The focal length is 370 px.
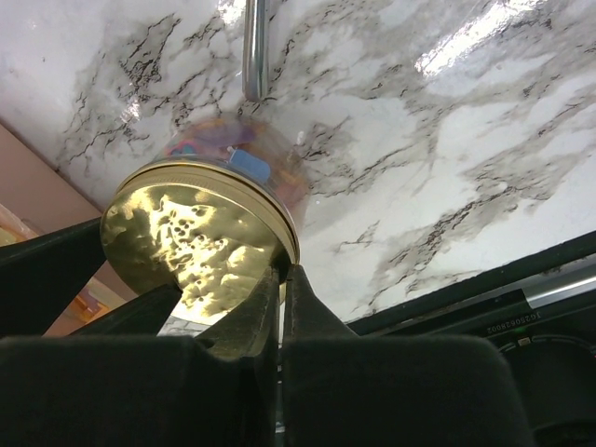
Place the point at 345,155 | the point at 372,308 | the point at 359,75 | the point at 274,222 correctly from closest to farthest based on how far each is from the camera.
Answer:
the point at 274,222 < the point at 359,75 < the point at 345,155 < the point at 372,308

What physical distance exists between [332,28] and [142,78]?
3.72 inches

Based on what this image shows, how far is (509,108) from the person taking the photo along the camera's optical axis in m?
0.164

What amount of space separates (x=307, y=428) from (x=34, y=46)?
220mm

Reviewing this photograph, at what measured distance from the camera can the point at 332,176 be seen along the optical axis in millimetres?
196

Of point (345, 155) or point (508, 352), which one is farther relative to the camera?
point (508, 352)

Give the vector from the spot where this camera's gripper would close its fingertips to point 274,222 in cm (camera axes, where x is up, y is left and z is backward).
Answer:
(2.1, 0.4, 0.9)

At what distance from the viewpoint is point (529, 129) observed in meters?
0.168

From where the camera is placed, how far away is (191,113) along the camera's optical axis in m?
0.185

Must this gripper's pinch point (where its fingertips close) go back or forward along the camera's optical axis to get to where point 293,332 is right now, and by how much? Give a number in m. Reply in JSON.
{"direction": "back", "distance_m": 0.067}

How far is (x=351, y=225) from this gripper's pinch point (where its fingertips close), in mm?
76

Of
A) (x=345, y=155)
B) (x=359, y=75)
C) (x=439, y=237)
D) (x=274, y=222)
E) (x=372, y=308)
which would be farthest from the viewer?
(x=372, y=308)

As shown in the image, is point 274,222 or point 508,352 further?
point 508,352

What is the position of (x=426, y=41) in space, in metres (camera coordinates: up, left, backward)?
(0.077, -0.053, -0.152)

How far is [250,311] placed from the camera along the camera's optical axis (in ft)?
0.317

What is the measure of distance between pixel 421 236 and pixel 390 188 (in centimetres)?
3.7

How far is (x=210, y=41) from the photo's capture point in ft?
0.537

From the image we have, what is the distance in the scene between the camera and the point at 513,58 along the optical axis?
0.152 metres

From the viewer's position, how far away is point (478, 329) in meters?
0.249

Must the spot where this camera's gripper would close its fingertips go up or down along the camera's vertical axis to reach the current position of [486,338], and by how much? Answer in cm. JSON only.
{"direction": "down", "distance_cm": 5.6}

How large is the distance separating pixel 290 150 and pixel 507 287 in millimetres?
169

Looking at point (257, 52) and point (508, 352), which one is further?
point (508, 352)

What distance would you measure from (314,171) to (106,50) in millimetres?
116

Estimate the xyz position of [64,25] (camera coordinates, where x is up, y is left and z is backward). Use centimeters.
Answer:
(9.2, 10.9, -16.7)

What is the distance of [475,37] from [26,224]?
8.95 inches

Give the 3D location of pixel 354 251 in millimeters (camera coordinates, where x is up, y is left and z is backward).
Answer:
(-16, -33, -224)

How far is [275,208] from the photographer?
0.144m
